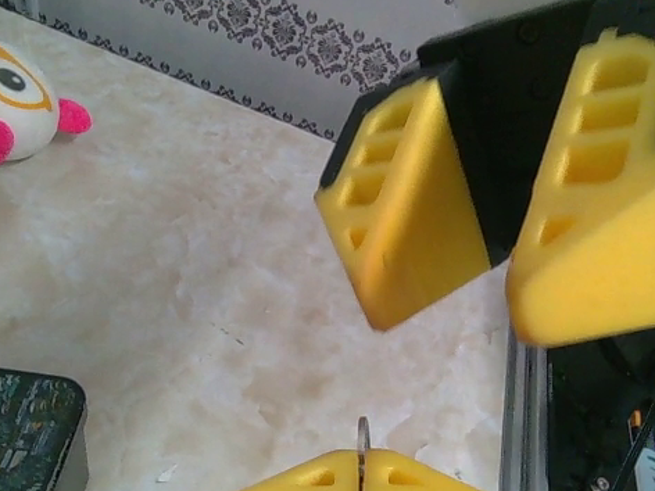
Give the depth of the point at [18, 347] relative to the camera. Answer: 367 mm
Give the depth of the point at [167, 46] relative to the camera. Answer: 739 mm
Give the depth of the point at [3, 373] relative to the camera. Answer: 262 mm
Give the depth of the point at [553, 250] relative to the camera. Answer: 88 mm
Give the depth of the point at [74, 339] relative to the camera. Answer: 382 mm
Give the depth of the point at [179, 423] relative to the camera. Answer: 355 mm
